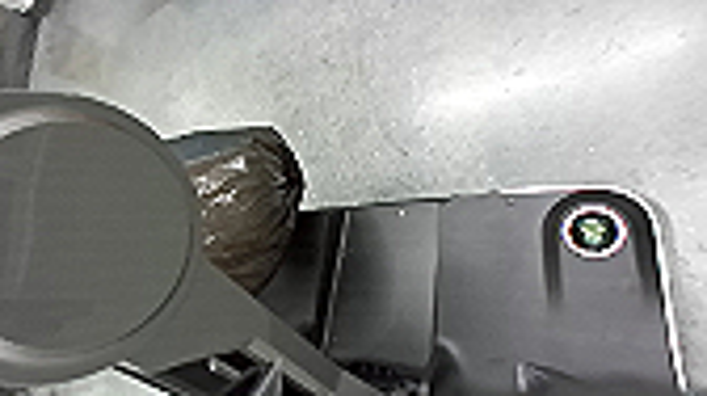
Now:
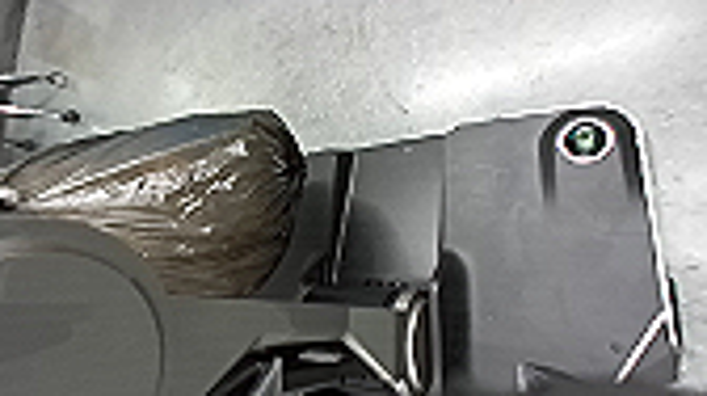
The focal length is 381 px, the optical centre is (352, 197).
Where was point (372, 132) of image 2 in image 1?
[371, 174]
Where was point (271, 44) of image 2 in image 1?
[270, 76]
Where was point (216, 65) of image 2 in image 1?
[216, 95]
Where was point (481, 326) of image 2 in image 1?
out of view
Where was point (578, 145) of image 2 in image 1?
[586, 236]
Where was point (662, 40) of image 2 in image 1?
[683, 90]
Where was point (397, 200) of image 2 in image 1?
[390, 269]
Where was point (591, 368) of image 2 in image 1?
out of view
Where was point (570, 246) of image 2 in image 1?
[577, 354]
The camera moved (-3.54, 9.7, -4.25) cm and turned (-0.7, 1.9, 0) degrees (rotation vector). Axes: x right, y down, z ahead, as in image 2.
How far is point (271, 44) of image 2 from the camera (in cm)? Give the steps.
In image 1: (270, 76)
Lens distortion: small
Without the rotation = (270, 76) rotated by (0.7, -1.9, 0) degrees = (256, 70)
Shift in y = 70 − 44 = 26 px
Pixels from centre = 70 − 197 = -127 px
Depth = (focal length × move down − pixels from centre × move ahead) / shift = (381 × 9.7 − (-127) × (-4.25)) / 26 = (3695.7 − 539.75) / 26 = 3155.95 / 26 = 121.4 cm
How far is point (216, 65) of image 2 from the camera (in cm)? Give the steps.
In image 1: (216, 95)
Lens distortion: small
Without the rotation = (216, 95) rotated by (0.7, -1.9, 0) degrees = (201, 89)
Shift in y = 89 − 65 = 24 px
Pixels from centre = 89 − 197 = -108 px
Depth = (focal length × move down − pixels from centre × move ahead) / shift = (381 × 9.7 − (-108) × (-4.25)) / 24 = (3695.7 − 459) / 24 = 3236.7 / 24 = 134.9 cm
